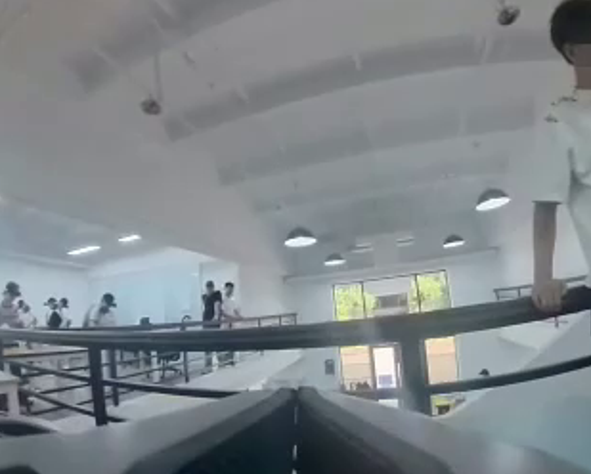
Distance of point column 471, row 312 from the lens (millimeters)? Looks like 765 millimeters.
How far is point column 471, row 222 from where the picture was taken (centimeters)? It's 627.9 centimeters away.
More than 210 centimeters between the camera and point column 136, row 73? Yes.
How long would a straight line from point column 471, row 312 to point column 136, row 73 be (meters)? I get 3.847 meters.
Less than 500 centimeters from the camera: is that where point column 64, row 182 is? Yes.
